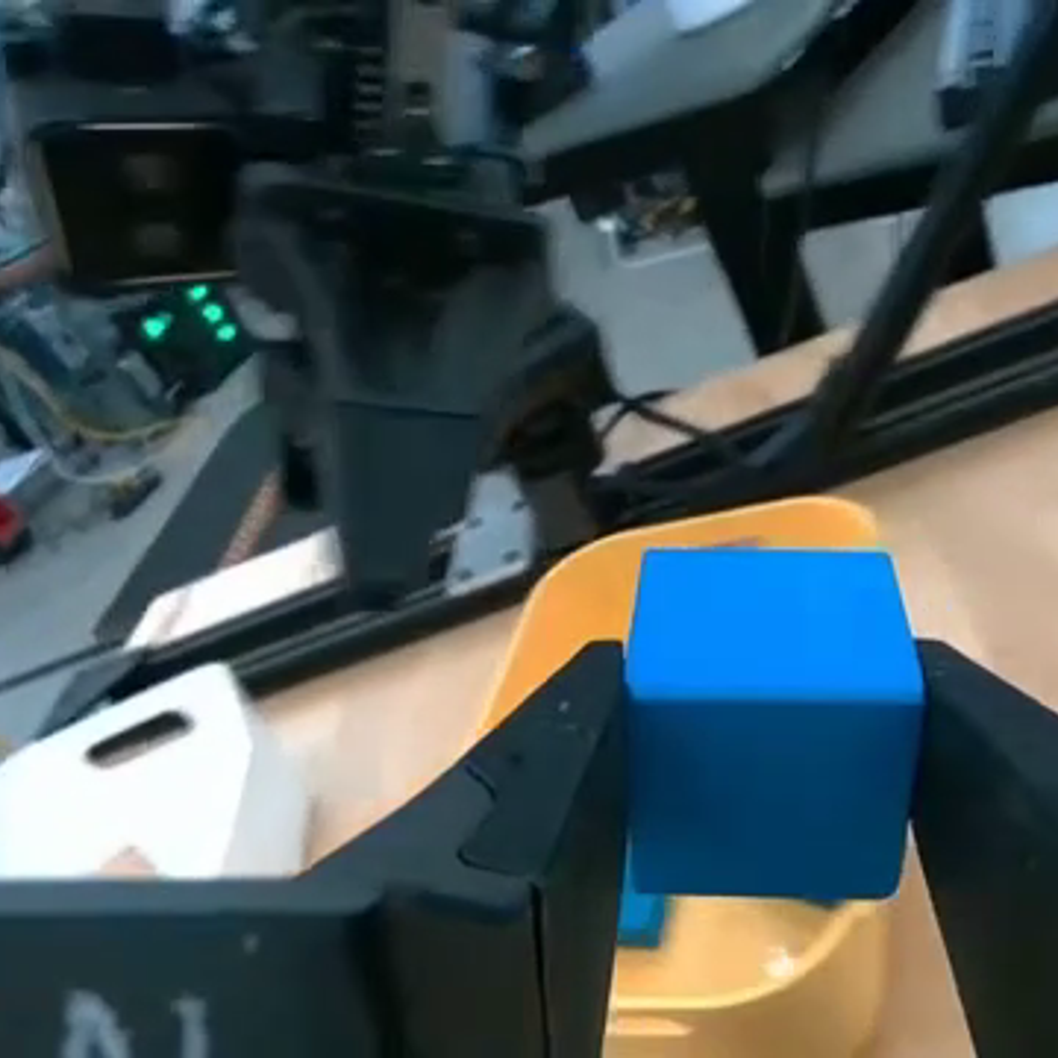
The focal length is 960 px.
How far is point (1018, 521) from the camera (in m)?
0.431
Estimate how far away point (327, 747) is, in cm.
50.1
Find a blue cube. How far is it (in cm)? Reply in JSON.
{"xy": [771, 721], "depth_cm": 9.7}
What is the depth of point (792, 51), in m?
0.744
